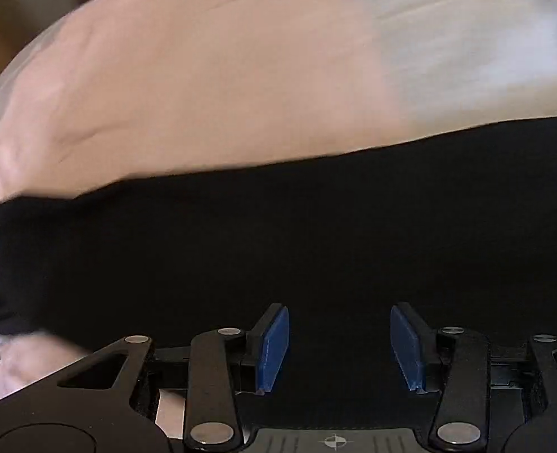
In the real scene, the surface at column 10, row 21 and the surface at column 203, row 386 are separated by 269.3 cm, point to point.
The camera sees the surface at column 100, row 424 at a depth of 6.0 cm.
From the lens, the surface at column 540, row 426 is about 5.1 cm away.
From the camera's viewpoint, the closer of the surface at column 203, row 386 and the surface at column 32, row 432 is the surface at column 32, row 432.
Along the camera's viewing axis, the surface at column 10, row 21 is 187.2 cm out.
In camera coordinates, the surface at column 102, row 405 has a depth of 6.5 cm.
The camera's distance to the surface at column 5, row 53 comes out to 183.6 cm.
